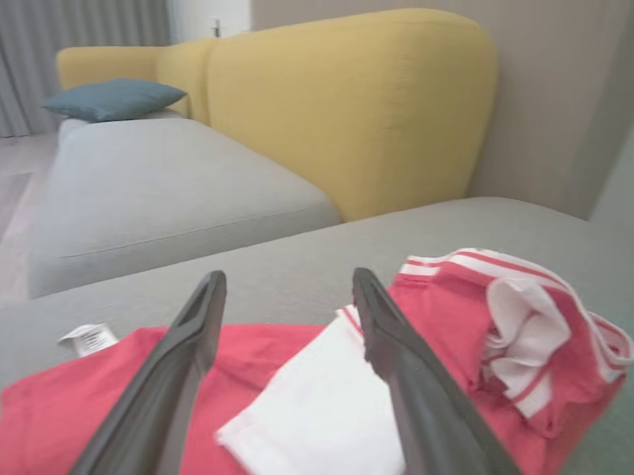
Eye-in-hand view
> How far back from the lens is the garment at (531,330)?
The garment at (531,330) sits about 7.4 in away.
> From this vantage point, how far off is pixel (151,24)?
Roughly 115.5 in.
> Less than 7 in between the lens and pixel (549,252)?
No
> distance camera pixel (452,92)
24.6 in.
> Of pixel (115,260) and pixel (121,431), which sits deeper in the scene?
Pixel (115,260) is the farther one.
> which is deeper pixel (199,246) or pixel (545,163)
Probably pixel (545,163).
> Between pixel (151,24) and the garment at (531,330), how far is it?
About 150.5 in, straight-line.
